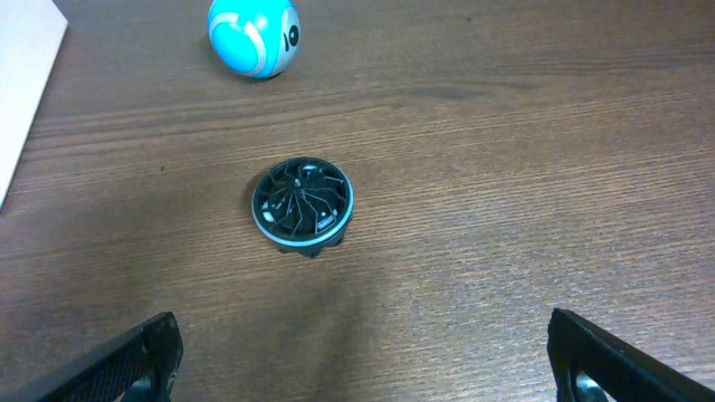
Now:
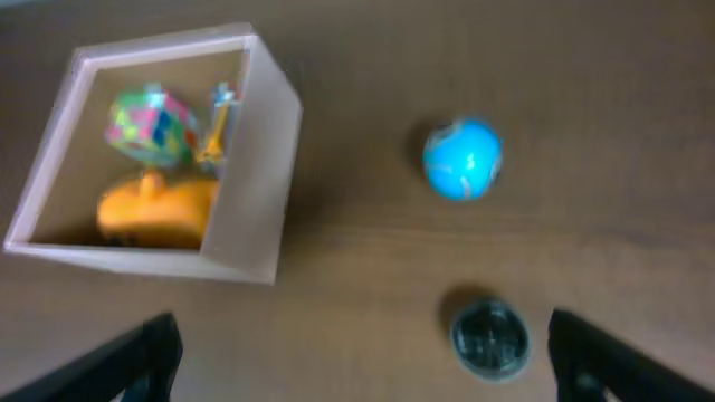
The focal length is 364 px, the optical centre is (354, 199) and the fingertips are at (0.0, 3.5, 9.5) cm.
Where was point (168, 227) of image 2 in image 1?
out of view
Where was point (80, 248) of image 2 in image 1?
out of view
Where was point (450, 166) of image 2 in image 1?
[235, 14]
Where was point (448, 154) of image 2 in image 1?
[229, 1]
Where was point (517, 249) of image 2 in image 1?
[332, 120]
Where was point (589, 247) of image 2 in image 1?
[404, 106]
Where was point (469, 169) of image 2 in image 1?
[261, 26]
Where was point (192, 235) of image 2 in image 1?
out of view
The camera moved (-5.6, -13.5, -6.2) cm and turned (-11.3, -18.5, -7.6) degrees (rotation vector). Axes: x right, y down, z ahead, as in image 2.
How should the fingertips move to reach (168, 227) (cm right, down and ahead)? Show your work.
Same point in image 1: out of view, so can't triangulate
Estimated depth ≈ 30.7 cm
Right of the camera = (x − centre x) × depth ÷ focal length = (168 − 354) × 30.7 ÷ 364 = -15.7 cm
Down from the camera = (y − centre y) × depth ÷ focal length = (227 − 199) × 30.7 ÷ 364 = 2.4 cm
From the fingertips = (right, down, depth) − fingertips = (-15.7, 2.4, 30.7) − (0.0, 3.5, 9.5) = (-15.7, -1.1, 21.2) cm
Is that point where the fingertips would close? no
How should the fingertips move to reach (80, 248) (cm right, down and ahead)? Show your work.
Same point in image 1: out of view, so can't triangulate
Estimated depth ≈ 26.3 cm
Right of the camera ≈ -20.0 cm
Down from the camera ≈ 3.6 cm
From the fingertips = (right, down, depth) − fingertips = (-20.0, 3.6, 26.3) − (0.0, 3.5, 9.5) = (-20.0, 0.1, 16.8) cm
Is that point where the fingertips would close? no
